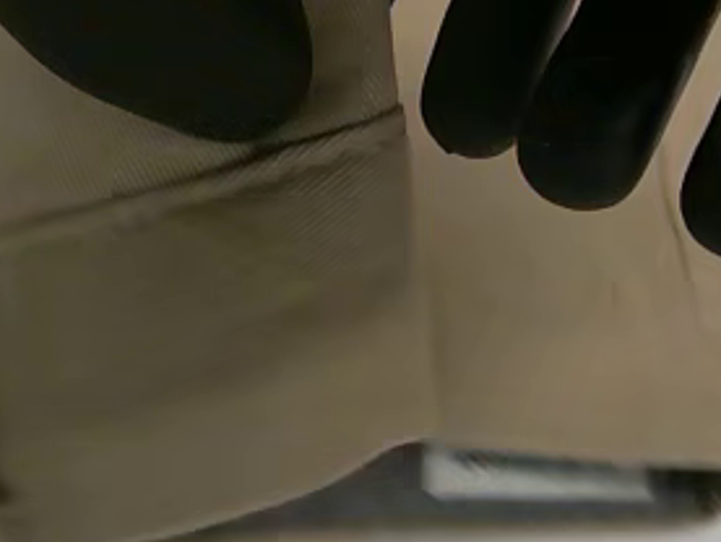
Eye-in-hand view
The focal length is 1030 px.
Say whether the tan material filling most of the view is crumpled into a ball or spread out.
spread out
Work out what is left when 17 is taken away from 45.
28
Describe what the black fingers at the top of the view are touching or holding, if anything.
They appear to be touching a piece of tan fabric.
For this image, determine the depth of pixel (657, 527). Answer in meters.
0.277 meters
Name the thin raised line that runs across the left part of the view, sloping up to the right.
a seam or folded edge in the fabric
